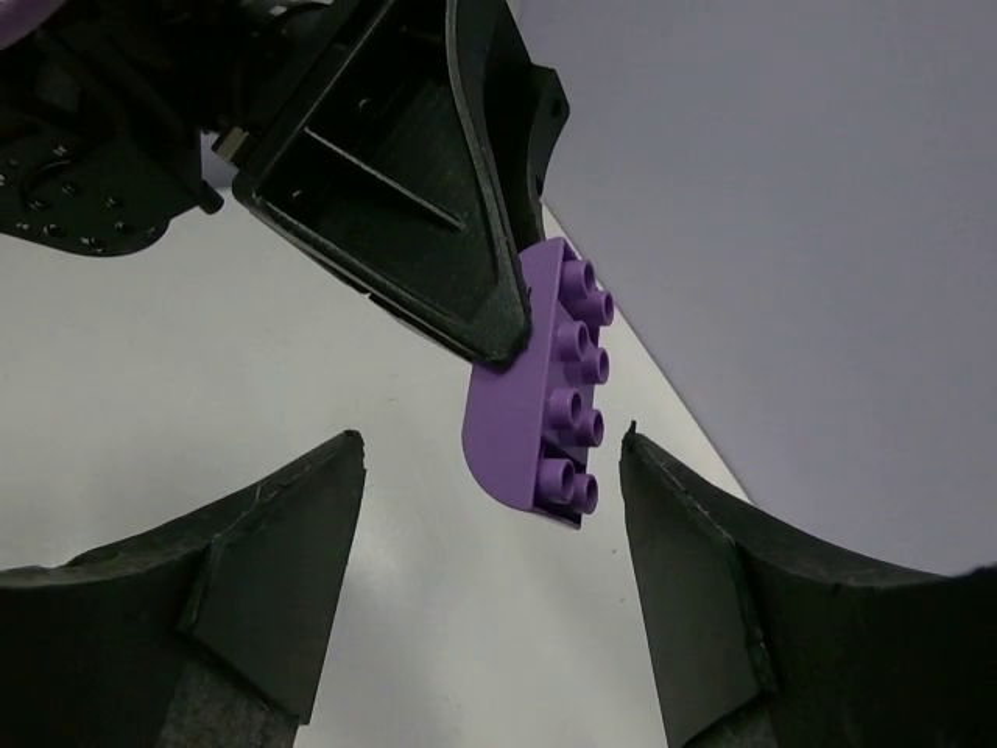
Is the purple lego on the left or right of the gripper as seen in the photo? right
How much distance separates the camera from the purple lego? about 12.9 cm
